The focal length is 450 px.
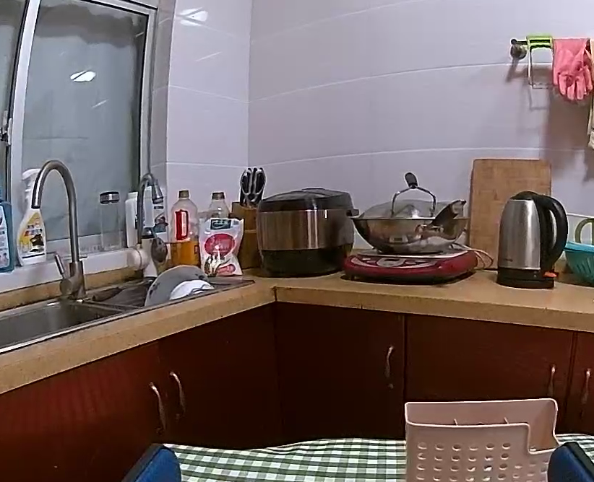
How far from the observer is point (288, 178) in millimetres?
1777

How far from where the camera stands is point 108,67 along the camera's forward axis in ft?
5.022

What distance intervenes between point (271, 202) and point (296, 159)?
1.831ft

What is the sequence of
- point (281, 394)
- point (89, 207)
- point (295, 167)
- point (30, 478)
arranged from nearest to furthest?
point (30, 478)
point (281, 394)
point (89, 207)
point (295, 167)

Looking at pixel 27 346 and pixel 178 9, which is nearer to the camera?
pixel 27 346

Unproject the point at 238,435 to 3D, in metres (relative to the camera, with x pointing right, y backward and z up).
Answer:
(-0.152, -0.990, -0.457)

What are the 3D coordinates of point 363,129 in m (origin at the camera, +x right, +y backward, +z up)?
(0.228, -1.581, 0.411)

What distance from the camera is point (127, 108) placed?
5.248 ft

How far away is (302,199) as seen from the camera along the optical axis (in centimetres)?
122.4

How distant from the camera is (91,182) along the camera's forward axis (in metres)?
1.471

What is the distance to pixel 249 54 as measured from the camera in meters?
1.871

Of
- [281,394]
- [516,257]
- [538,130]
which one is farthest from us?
[538,130]

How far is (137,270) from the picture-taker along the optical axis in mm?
1368

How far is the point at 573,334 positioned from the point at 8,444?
1.026 metres

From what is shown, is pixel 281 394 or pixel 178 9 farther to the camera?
pixel 178 9

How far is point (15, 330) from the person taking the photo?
910mm

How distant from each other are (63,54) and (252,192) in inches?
35.59

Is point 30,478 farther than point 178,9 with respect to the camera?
No

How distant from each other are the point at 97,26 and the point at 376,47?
1.069m

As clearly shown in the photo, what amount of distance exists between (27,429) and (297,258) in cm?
82.3

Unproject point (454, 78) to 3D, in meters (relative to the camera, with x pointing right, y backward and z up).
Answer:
(0.502, -1.374, 0.570)

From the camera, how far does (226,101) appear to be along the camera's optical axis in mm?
1781

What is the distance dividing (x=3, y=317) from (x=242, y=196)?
0.832 meters
